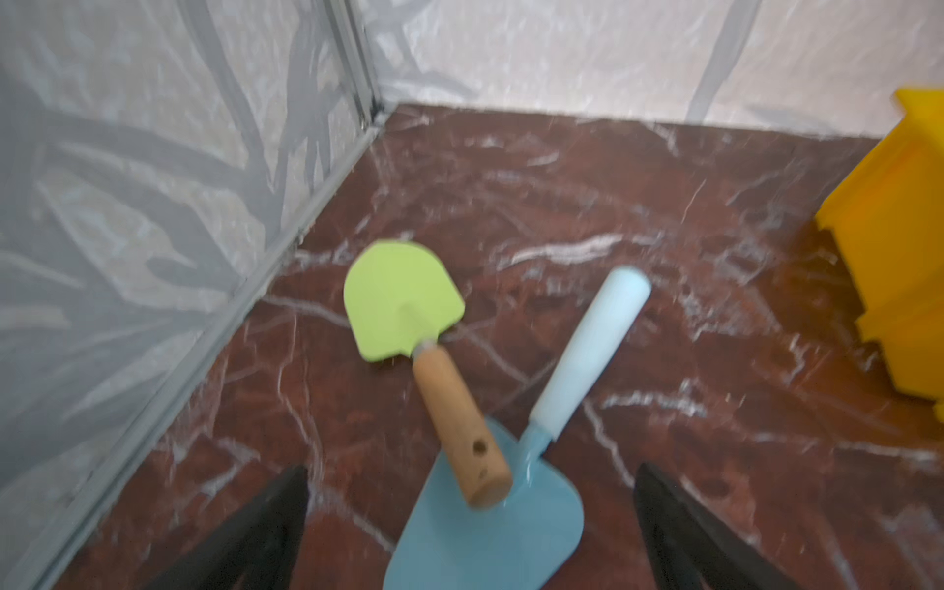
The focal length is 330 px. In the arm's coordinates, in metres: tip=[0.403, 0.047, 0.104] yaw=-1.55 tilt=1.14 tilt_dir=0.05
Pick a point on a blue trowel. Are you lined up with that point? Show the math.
Blue trowel: pixel (490, 536)
Spot straight below the gripper: (478, 508)
Gap right in the picture ≈ 0.005 m
Gap up in the picture ≈ -0.008 m
Picture right, in the arm's axes = (cos(yaw), sin(yaw)) = (cos(-1.55), sin(-1.55)) = (0.021, -1.000)
Picture up, in the arm's axes = (-sin(yaw), cos(yaw)) = (1.000, 0.021)
Move = gap right × picture right + gap up × picture up = 0.005 × (0.021, -1.000) + (-0.008) × (1.000, 0.021) = (-0.008, -0.005) m
Target = tip + move = (0.403, 0.047) + (-0.008, -0.005) = (0.395, 0.042) m
Distance to move = √((-0.008)² + (-0.005)²) = 0.009 m
Lined up (within 0.02 m)? 0.009 < 0.02, so yes
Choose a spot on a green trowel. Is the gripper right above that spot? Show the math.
Green trowel: pixel (403, 299)
Spot straight below the gripper: (478, 508)
Gap right in the picture ≈ -0.050 m
Gap up in the picture ≈ 0.119 m
Picture right, in the arm's axes = (cos(yaw), sin(yaw)) = (cos(-1.55), sin(-1.55)) = (0.021, -1.000)
Picture up, in the arm's axes = (-sin(yaw), cos(yaw)) = (1.000, 0.021)
Move = gap right × picture right + gap up × picture up = -0.050 × (0.021, -1.000) + 0.119 × (1.000, 0.021) = (0.118, 0.052) m
Target = tip + move = (0.403, 0.047) + (0.118, 0.052) = (0.521, 0.099) m
Distance to move = √(0.118² + 0.052²) = 0.129 m
Lined up (within 0.02 m)? 0.129 ≥ 0.02, so no
